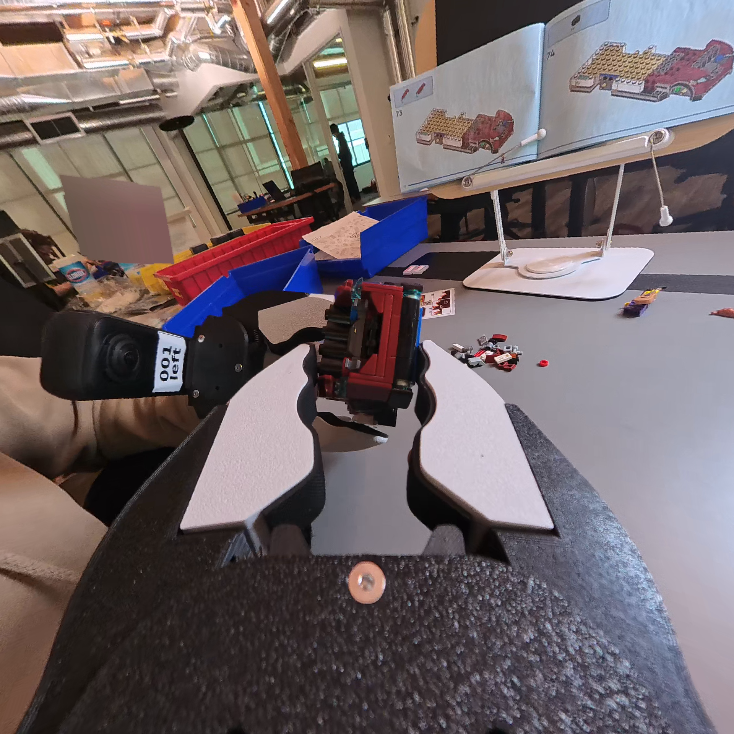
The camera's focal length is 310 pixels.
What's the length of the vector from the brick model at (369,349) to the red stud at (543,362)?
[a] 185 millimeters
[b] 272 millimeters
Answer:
b
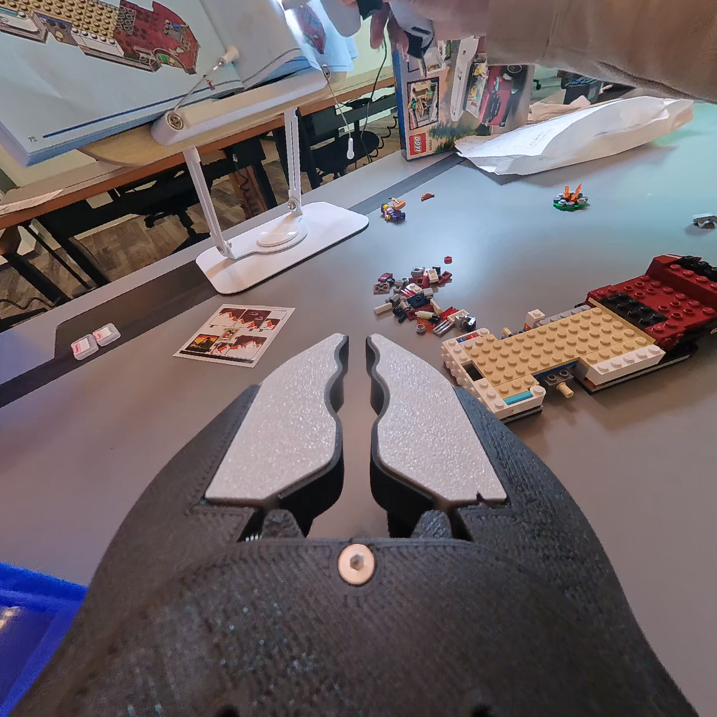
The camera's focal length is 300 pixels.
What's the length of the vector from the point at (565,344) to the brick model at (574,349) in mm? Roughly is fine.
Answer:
6 millimeters
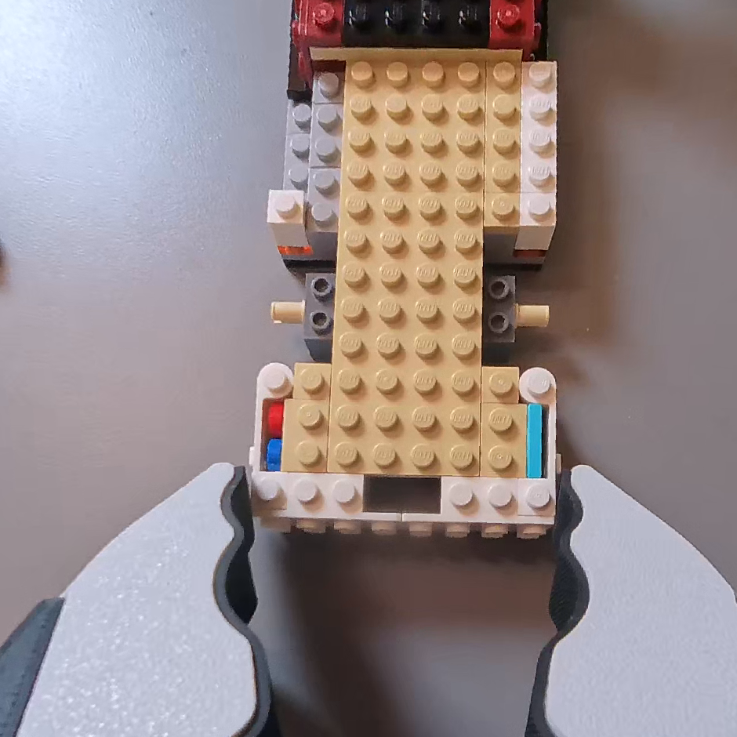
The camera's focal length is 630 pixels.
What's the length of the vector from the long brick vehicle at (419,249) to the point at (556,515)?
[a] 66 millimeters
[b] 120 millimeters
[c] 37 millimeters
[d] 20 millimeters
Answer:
a
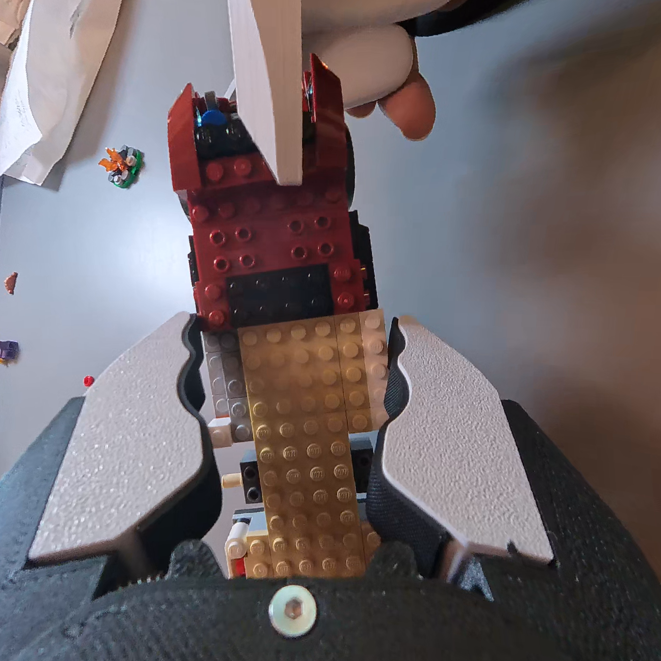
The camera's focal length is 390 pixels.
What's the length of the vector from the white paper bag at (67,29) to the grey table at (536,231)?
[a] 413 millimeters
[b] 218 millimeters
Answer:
a
